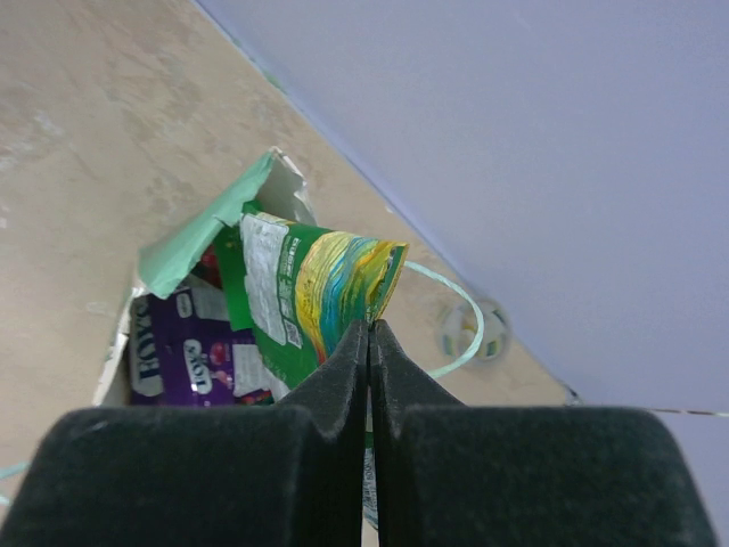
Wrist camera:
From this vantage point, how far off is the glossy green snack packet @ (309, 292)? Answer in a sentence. The glossy green snack packet @ (309, 292) sits 17.6 cm from the camera.
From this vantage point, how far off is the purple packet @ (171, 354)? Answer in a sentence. The purple packet @ (171, 354) sits 34.4 cm from the camera.
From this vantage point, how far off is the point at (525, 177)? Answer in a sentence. The point at (525, 177) sits 47.6 cm from the camera.
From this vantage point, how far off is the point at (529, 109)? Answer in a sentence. The point at (529, 109) sits 41.9 cm from the camera.
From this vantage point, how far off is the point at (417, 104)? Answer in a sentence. The point at (417, 104) sits 48.8 cm from the camera.
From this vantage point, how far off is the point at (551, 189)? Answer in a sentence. The point at (551, 189) sits 46.9 cm from the camera.
